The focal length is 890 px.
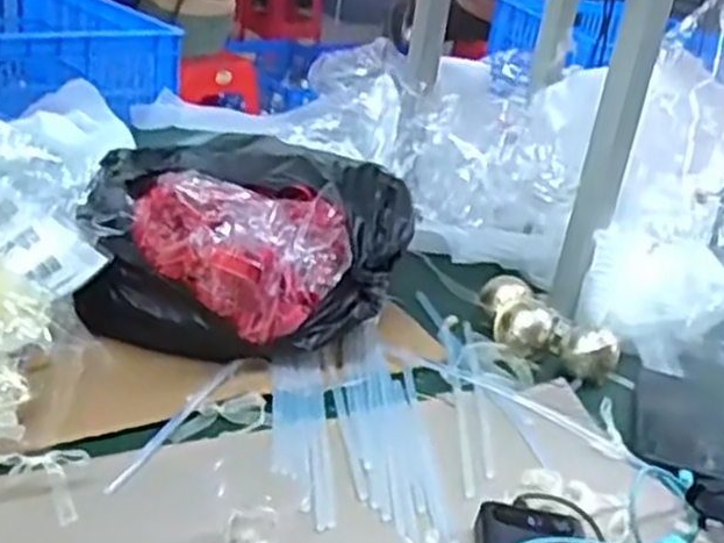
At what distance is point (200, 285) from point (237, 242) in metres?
0.07

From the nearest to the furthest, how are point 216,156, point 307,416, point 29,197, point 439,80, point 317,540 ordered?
point 317,540 → point 307,416 → point 29,197 → point 216,156 → point 439,80

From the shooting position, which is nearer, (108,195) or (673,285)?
(108,195)

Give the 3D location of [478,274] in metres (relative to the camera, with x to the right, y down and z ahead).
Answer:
(0.136, 0.005, 1.061)

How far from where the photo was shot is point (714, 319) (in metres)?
0.91

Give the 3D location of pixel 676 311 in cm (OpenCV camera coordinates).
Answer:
(31.1, 4.0, 90.3)

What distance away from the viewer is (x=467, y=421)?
762 mm

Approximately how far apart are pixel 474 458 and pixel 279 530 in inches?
7.47

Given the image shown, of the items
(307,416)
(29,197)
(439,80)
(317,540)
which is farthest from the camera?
(439,80)

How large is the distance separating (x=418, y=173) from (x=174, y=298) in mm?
416

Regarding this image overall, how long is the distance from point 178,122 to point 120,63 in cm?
13.5

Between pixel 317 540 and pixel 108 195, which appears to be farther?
pixel 108 195

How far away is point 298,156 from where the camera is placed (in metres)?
0.94

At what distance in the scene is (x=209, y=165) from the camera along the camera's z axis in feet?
3.05

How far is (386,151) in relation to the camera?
107.7cm

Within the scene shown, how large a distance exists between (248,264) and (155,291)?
0.12 m

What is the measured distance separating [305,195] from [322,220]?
0.05 meters

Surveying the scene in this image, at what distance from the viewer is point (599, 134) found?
36.86 inches

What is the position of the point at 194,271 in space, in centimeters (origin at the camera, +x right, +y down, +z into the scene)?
(-15.0, 0.0, 78.4)

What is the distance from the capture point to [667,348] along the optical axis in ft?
3.01

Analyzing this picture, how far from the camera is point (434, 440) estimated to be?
73.5 centimetres

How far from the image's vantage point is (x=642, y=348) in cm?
91.7

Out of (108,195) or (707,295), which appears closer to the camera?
(108,195)
